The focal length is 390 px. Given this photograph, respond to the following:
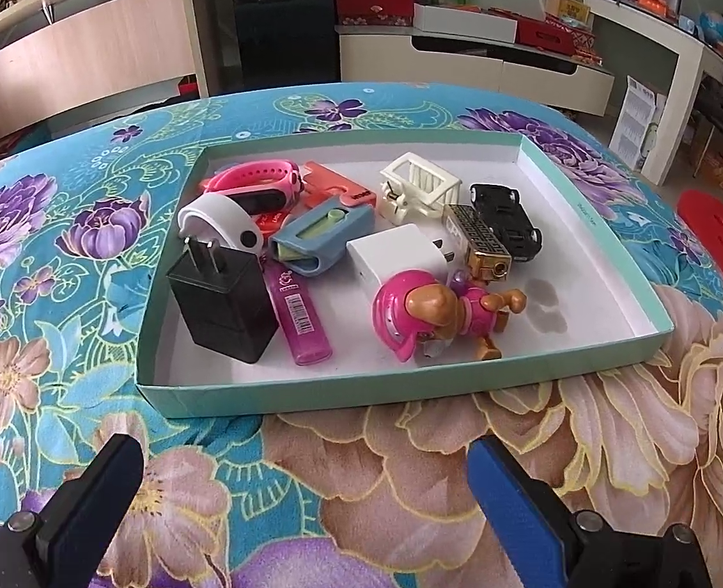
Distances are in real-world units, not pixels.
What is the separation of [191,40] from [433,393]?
1.053 metres

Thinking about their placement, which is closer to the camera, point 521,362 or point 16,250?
point 521,362

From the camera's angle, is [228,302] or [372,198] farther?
[372,198]

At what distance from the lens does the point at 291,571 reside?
12.4cm

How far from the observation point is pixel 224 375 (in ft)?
0.607

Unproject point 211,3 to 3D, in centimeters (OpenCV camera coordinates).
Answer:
(-47.6, -105.9, 104.3)

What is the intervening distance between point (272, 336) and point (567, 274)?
0.649 ft

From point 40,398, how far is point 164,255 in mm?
115

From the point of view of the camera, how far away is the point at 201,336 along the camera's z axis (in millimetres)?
188

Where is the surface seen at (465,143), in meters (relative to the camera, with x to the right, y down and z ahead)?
(0.098, -0.137, 0.332)

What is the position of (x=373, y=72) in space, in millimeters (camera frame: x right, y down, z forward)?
(71, -805, 1268)

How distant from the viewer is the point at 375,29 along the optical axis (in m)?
1.219

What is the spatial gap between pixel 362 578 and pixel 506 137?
35.6 centimetres

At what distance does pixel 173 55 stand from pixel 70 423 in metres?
1.495

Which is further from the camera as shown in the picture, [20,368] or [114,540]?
[20,368]

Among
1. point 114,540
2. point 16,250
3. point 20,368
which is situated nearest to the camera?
point 114,540

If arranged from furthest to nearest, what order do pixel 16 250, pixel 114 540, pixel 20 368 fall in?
1. pixel 16 250
2. pixel 20 368
3. pixel 114 540

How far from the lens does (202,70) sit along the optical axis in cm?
87.3

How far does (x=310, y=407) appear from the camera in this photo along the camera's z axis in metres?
0.171

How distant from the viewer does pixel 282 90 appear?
44.7 centimetres

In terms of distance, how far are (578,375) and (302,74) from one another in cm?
132.6

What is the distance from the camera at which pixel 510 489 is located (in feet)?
0.272

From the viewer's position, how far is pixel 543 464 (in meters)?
0.157
